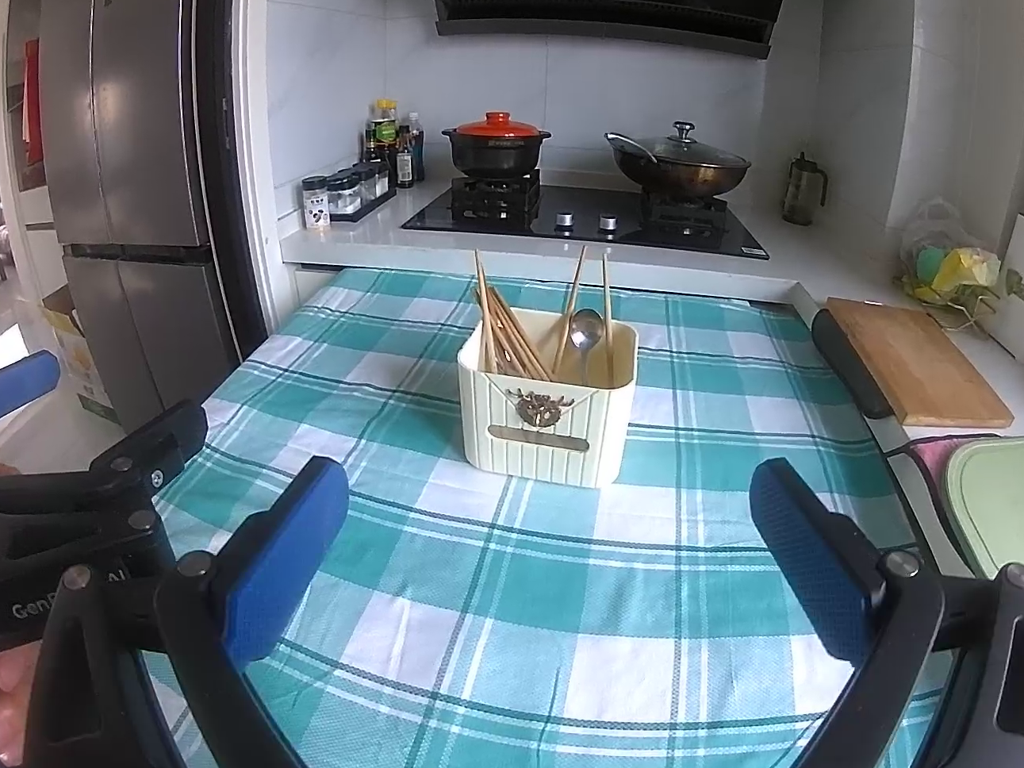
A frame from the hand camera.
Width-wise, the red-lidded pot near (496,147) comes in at 223 millimetres.
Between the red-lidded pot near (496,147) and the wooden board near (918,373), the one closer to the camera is the wooden board.
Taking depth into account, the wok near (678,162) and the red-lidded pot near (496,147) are 389 millimetres apart.
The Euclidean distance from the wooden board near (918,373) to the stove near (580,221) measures 732 millimetres.
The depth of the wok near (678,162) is 924 millimetres.
